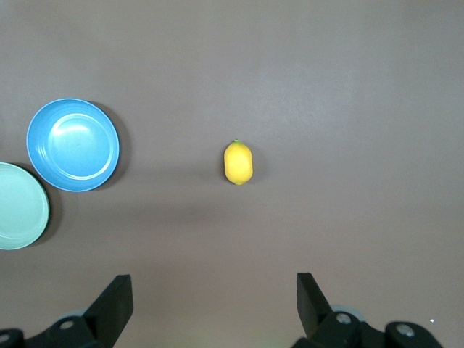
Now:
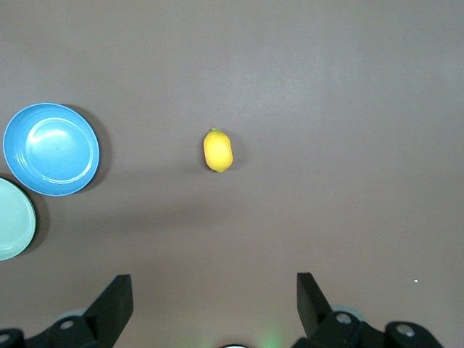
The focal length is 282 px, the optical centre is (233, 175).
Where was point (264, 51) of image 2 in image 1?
[296, 67]
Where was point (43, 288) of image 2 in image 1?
[48, 281]
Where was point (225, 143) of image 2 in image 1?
[247, 157]
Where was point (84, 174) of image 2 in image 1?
[101, 172]
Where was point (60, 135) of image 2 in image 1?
[83, 131]
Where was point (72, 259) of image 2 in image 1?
[79, 256]
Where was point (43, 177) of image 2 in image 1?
[62, 172]
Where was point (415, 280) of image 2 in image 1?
[431, 320]
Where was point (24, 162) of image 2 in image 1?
[45, 154]
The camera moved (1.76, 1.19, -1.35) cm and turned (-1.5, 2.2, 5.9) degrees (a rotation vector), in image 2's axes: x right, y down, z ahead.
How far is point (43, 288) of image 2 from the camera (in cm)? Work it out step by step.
Same point in image 1: (48, 281)
Lens distortion: small
Without the rotation = (48, 281) rotated by (1.5, -2.2, -5.9) degrees = (46, 294)
Parallax in y = 294 - 288 = 6 px, too small to triangulate
Depth by eye ~ 67.3 cm
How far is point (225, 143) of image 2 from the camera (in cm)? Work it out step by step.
Same point in image 1: (247, 157)
Lens distortion: small
Without the rotation = (247, 157) rotated by (1.5, -2.2, -5.9) degrees = (234, 149)
Parallax in x = 234 - 225 = 9 px, too small to triangulate
Depth by eye ~ 56.6 cm
